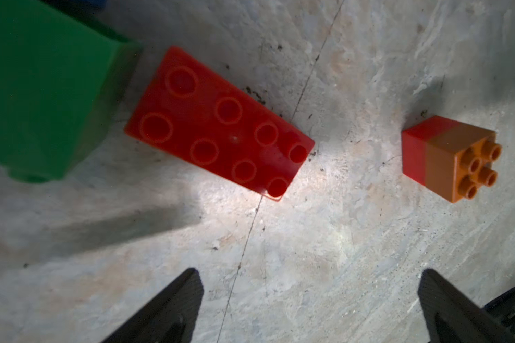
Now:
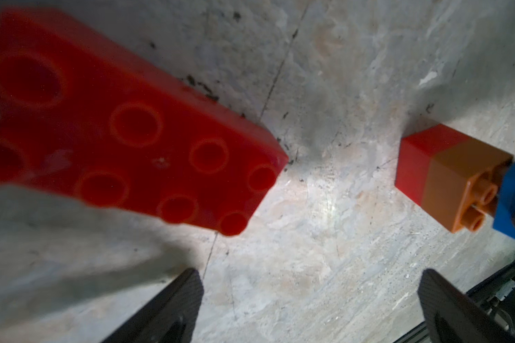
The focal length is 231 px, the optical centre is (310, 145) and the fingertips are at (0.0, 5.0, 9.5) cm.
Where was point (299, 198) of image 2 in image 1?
[320, 185]
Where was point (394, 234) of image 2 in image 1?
[403, 228]
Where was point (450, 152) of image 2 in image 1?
[442, 136]
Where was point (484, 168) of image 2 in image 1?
[469, 145]
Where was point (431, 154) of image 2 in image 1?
[426, 139]
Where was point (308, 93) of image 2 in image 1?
[327, 99]
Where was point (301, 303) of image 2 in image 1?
[321, 288]
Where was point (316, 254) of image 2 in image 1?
[334, 240]
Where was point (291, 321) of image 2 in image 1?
[312, 307]
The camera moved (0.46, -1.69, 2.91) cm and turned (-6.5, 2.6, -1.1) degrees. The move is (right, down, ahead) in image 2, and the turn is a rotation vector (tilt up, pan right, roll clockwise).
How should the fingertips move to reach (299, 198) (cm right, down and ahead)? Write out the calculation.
Match in image 1: (320, 185)
Lens distortion: small
Corrected for the turn = (320, 185) rotated by (6.5, -2.6, 1.1) degrees = (309, 158)
Parallax in y = 158 - 198 = -40 px
Pixels from centre = 158 - 145 = 13 px
Depth = (focal length × move down - pixels from centre × move ahead) / parallax = (231 × (-1.69) - 13 × 2.91) / (-40) = (-390.39 - 37.83) / (-40) = -428.22 / (-40) = 10.7 cm
Right of the camera ≈ -0.5 cm
Down from the camera ≈ 2.3 cm
From the fingertips = (right, down, depth) - fingertips = (-0.5, 2.3, 10.7) - (0.0, 5.0, 9.5) = (-0.5, -2.7, 1.2) cm
Would the fingertips close on that exact spot? no
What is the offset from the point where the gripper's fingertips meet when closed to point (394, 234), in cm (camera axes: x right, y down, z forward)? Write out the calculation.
Match in image 1: (403, 228)
Lens distortion: small
Corrected for the turn = (403, 228) rotated by (6.5, -2.6, 1.1) degrees = (387, 200)
Parallax in y = 200 - 234 = -34 px
Pixels from centre = 200 - 145 = 55 px
Depth = (focal length × move down - pixels from centre × move ahead) / parallax = (231 × (-1.69) - 55 × 2.91) / (-34) = (-390.39 - 160.05) / (-34) = -550.44 / (-34) = 16.2 cm
Right of the camera ≈ 5.9 cm
Down from the camera ≈ 5.9 cm
From the fingertips = (right, down, depth) - fingertips = (5.9, 5.9, 16.2) - (0.0, 5.0, 9.5) = (5.9, 0.9, 6.7) cm
Would the fingertips close on that exact spot? no
